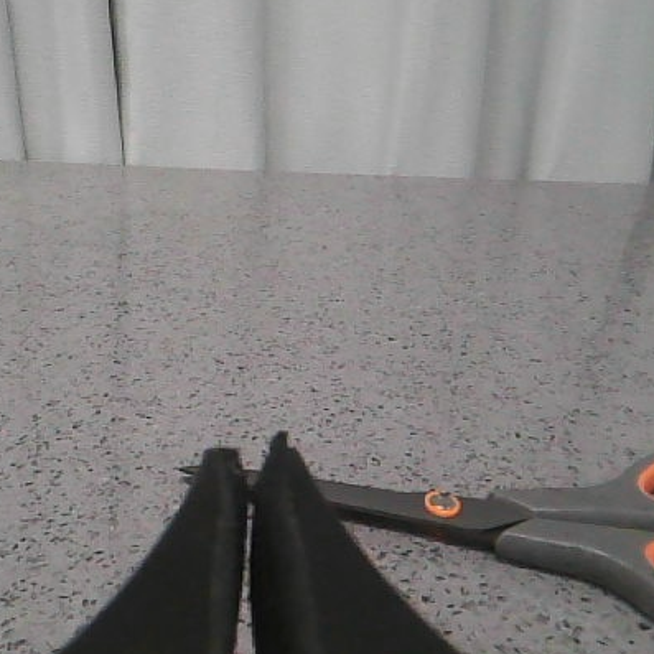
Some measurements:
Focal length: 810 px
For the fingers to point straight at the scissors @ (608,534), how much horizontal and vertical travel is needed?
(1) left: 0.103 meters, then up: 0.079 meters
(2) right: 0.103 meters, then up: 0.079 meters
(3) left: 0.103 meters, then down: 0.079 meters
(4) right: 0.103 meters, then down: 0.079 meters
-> 4
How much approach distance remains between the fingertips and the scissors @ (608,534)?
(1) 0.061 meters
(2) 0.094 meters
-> 2
